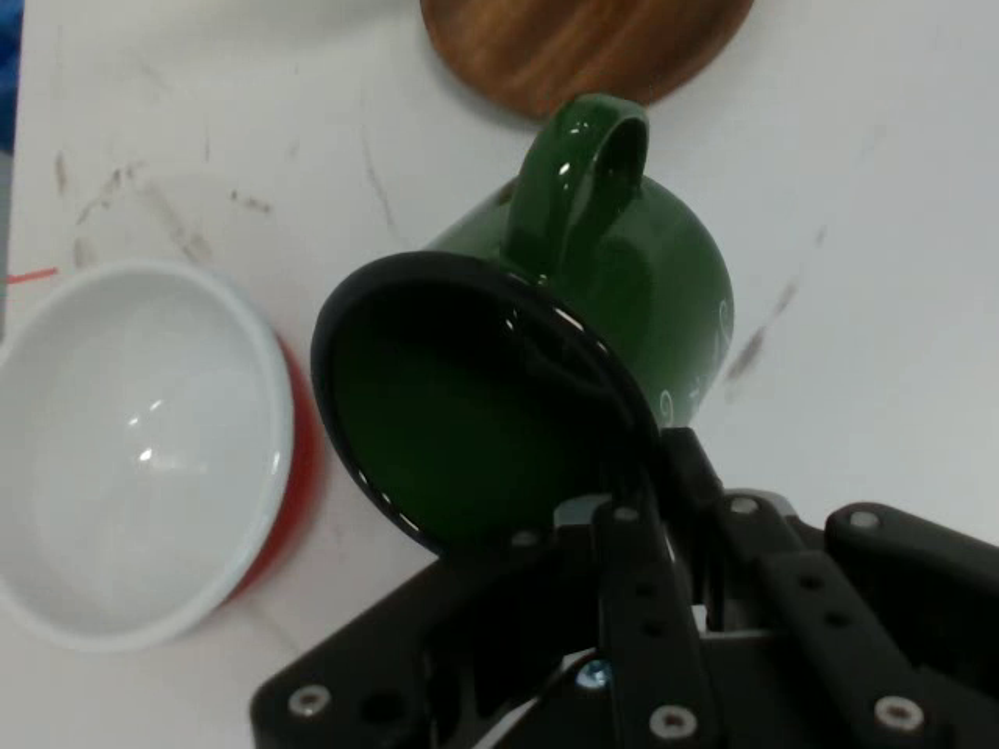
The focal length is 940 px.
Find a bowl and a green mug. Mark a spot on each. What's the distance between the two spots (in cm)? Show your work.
Bowl: pixel (131, 498), depth ≈ 39.9 cm
Green mug: pixel (623, 295), depth ≈ 19.7 cm
Gap across the image ≈ 19.3 cm
Depth gap = 39.9 - 19.7 = 20.2 cm
Total distance = √(gap across the image² + depth gap²) = √(19.3² + 20.2²) = 27.9 cm
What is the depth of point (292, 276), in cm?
41.5
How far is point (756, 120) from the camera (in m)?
0.358
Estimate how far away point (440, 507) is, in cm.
24.3
